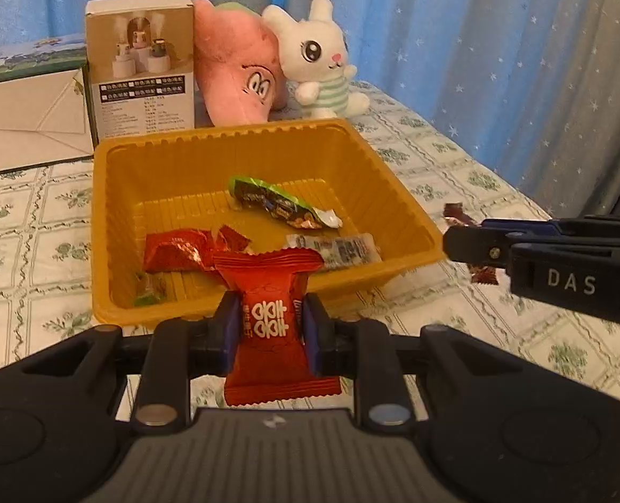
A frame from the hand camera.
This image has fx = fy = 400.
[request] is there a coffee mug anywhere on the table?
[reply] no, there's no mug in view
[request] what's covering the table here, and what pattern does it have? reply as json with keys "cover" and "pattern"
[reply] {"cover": "tablecloth", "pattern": "green plants and lines on a pale background"}
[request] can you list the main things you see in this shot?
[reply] wrapped snacks, yellow tray, two plush toys, boxes, tablecloth, blue curtain, black gripper
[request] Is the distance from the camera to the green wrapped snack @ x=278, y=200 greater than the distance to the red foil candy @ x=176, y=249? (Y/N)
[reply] Y
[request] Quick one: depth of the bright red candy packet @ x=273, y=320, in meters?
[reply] 0.143
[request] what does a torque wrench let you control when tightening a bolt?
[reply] how much turning force is applied
